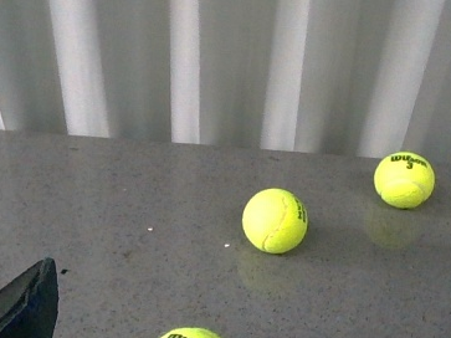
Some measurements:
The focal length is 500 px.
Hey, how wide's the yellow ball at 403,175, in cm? 6.6 centimeters.
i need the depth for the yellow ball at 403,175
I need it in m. 0.569 meters.
